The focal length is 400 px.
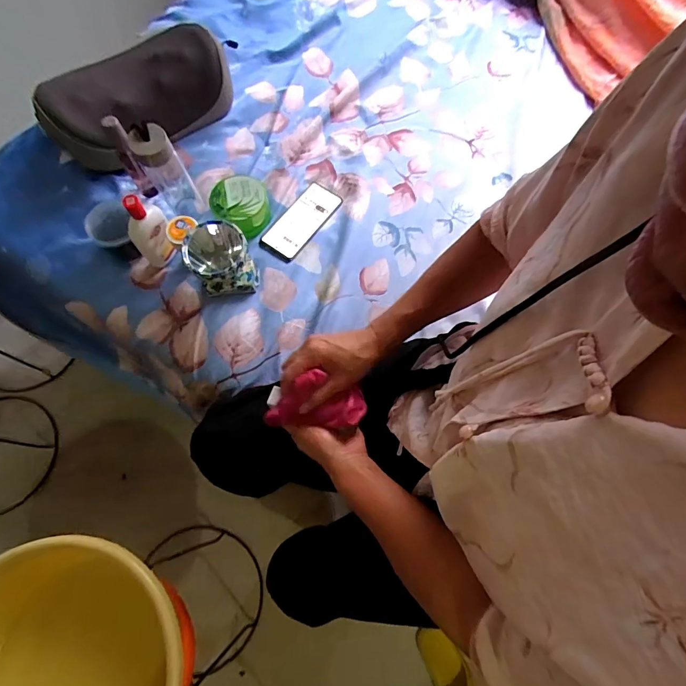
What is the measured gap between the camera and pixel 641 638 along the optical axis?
6.54 inches

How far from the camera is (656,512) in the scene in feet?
0.57

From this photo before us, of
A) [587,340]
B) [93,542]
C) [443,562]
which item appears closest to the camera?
[587,340]

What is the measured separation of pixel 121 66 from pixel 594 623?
97.0 cm

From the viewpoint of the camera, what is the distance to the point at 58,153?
0.76 meters

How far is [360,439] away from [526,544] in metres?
0.29

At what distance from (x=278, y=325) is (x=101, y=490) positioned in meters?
0.80

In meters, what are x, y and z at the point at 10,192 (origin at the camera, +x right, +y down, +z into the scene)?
(-0.614, -0.276, 0.758)

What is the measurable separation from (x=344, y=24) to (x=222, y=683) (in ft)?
5.13

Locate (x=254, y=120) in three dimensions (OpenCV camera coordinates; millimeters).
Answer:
(-178, -446, 822)

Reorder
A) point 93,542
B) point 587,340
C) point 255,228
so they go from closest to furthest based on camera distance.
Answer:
1. point 587,340
2. point 93,542
3. point 255,228

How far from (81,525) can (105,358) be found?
489 millimetres

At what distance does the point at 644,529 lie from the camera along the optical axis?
17.5 centimetres

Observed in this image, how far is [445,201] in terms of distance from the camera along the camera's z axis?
2.477 ft

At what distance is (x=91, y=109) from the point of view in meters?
0.71

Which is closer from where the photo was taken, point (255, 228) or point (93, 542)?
point (93, 542)

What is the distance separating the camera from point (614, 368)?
0.685 ft

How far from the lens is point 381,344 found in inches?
19.55

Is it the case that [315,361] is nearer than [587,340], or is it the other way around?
[587,340]

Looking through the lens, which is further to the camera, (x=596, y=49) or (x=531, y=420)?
(x=596, y=49)

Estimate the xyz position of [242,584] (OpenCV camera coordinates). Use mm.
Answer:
(-266, 641, 1026)

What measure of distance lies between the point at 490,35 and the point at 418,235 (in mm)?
559

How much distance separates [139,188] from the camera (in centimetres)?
75.8
